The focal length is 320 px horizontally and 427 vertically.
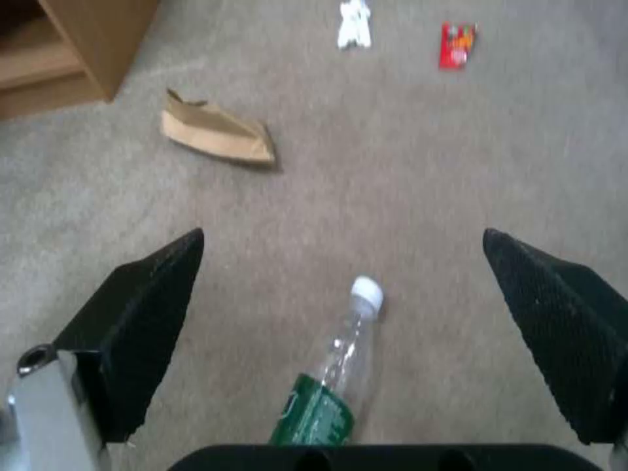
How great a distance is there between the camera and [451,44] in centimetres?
48.4

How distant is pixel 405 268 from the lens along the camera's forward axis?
33.4 cm

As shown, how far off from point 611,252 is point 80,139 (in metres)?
0.777

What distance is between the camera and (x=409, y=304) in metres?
0.318

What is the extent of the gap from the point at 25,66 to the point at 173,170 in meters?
0.431

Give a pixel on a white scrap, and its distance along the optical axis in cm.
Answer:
(354, 22), 57.3 cm

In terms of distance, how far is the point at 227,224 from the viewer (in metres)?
0.412

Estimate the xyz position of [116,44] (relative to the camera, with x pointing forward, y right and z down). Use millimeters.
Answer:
(647, -405, -293)

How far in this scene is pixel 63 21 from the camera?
0.538 meters

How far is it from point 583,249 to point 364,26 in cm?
42.3

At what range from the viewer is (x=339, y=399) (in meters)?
0.270

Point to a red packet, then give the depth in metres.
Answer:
(456, 46), 0.480 metres

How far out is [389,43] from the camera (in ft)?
1.712

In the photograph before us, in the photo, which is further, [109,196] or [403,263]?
[109,196]

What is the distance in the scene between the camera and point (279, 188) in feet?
1.386

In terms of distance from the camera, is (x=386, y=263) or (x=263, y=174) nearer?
(x=386, y=263)

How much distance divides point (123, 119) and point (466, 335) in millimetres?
612

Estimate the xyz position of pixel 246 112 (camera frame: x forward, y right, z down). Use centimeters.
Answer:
(51.6, -11.0, -14.9)

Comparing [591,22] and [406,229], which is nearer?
[406,229]
